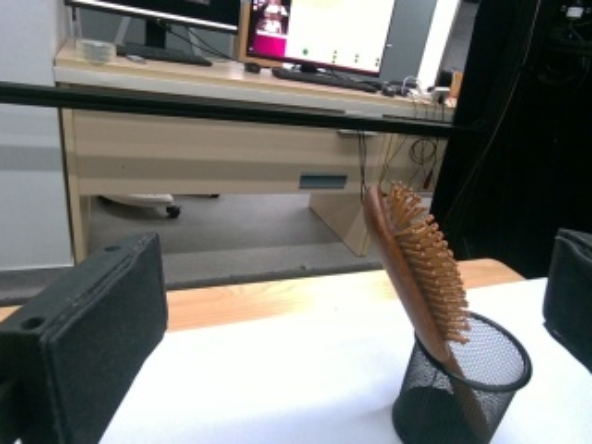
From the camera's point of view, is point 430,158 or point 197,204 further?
point 197,204

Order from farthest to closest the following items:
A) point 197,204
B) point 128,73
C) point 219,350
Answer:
point 197,204 → point 128,73 → point 219,350

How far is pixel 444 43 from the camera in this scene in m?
4.877

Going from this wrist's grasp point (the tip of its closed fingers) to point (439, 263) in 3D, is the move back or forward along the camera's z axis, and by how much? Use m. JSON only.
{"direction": "forward", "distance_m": 0.143}

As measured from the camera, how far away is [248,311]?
48.4 cm

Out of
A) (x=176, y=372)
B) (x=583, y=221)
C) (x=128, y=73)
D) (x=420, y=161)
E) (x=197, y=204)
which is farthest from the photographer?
(x=197, y=204)

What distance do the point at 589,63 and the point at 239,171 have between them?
122.2 cm

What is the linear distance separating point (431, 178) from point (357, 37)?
2.319ft

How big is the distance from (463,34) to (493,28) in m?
4.055

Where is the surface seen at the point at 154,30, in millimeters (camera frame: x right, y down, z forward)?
(-565, -767, 1623)

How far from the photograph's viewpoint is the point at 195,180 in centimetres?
147.0

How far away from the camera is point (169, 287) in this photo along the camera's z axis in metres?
1.508

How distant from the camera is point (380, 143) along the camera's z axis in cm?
164.6

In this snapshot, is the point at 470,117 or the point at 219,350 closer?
the point at 219,350

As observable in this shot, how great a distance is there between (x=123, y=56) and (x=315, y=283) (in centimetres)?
117.5

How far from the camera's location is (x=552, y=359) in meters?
0.460

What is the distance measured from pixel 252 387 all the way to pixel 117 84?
1091 mm

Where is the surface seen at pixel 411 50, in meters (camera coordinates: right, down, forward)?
(1.442, -2.132, 4.918)

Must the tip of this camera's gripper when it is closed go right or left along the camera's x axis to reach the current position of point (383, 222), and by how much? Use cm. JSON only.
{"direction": "right", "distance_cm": 4.1}

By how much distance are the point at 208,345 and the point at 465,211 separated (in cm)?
129.6

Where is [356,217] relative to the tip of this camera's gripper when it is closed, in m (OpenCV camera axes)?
(0.271, -0.029, 1.776)

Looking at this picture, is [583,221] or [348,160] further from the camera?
[348,160]

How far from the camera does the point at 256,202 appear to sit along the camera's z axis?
2.306m

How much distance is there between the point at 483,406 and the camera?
28.5cm

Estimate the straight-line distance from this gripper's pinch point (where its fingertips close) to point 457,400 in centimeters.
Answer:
24.0

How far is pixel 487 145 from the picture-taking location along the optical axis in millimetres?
1374

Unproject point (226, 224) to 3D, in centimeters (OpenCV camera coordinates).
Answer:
(-34.2, 1.4, 201.2)
